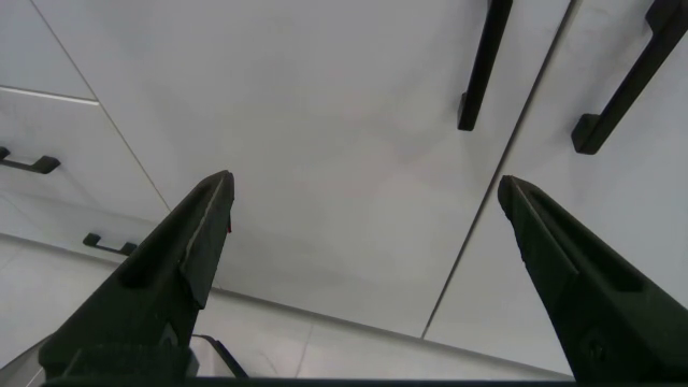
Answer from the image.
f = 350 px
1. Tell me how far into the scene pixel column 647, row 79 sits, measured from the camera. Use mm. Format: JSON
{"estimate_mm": 187}
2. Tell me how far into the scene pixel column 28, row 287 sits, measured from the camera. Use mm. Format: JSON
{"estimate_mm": 737}
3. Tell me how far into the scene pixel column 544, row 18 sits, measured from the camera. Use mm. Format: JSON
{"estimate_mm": 204}
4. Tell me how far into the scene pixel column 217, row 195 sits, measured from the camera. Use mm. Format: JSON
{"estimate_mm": 109}
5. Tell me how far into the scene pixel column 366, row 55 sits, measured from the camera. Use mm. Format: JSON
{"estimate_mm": 248}
